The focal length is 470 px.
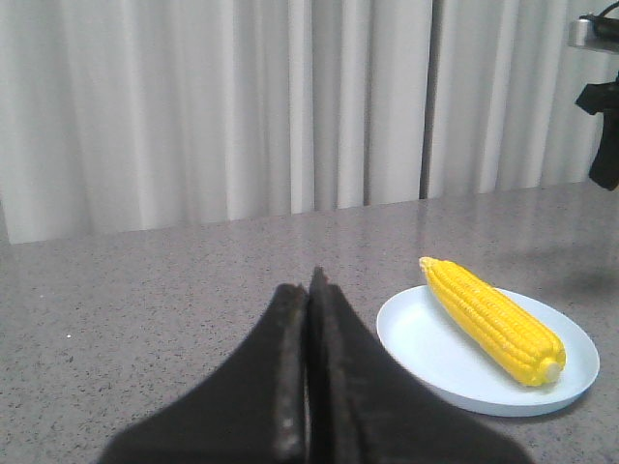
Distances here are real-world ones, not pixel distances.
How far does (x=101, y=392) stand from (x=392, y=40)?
2.160 ft

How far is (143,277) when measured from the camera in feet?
1.897

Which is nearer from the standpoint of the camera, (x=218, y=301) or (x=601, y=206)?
(x=218, y=301)

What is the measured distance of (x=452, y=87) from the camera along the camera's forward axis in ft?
2.732

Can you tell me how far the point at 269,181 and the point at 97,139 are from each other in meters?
0.268

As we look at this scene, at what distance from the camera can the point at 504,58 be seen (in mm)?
837

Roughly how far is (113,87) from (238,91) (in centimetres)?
17.5

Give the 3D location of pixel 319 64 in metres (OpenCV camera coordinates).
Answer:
(0.015, -0.234, 0.761)

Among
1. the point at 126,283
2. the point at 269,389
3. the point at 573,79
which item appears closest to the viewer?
the point at 269,389

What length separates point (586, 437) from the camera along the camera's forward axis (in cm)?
33.5

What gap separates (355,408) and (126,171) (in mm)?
711

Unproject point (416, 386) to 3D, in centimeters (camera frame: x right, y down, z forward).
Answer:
(1.5, 2.6, 7.0)

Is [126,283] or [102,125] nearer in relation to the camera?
[126,283]

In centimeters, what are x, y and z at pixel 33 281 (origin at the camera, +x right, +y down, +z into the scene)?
(-33.2, 8.5, 57.3)

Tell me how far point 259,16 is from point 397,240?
15.46 inches

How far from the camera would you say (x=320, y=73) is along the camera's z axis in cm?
76.6

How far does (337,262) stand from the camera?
24.15 inches

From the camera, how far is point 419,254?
0.633 m

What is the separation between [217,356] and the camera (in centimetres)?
42.7

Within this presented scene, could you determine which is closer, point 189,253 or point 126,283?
point 126,283

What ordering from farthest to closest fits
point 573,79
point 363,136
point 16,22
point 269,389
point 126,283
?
1. point 573,79
2. point 363,136
3. point 16,22
4. point 126,283
5. point 269,389

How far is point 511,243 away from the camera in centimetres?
66.8

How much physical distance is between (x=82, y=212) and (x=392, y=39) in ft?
1.839
